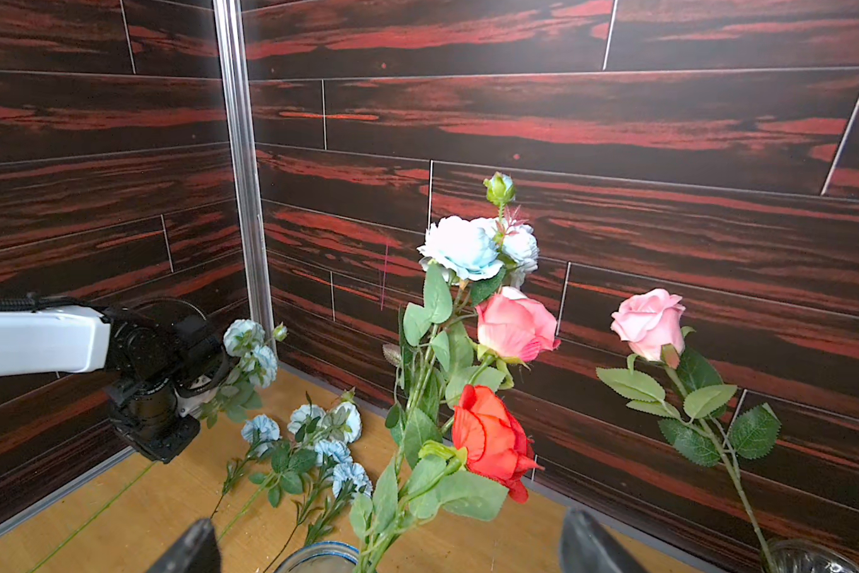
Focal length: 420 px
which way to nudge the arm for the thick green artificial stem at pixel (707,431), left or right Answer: Right.
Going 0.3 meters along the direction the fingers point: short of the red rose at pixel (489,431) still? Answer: Nope.
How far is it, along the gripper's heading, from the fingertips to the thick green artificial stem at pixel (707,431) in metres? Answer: 0.232 meters.
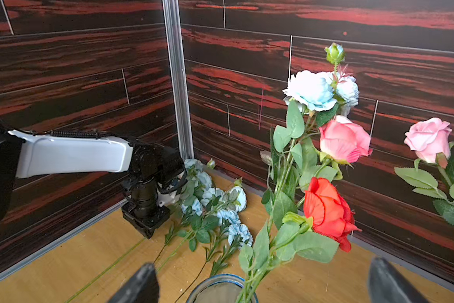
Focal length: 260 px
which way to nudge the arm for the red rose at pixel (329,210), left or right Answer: Right.
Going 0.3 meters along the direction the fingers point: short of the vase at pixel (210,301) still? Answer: Nope.
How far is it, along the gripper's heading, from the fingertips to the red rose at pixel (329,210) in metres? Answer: 0.170 meters.
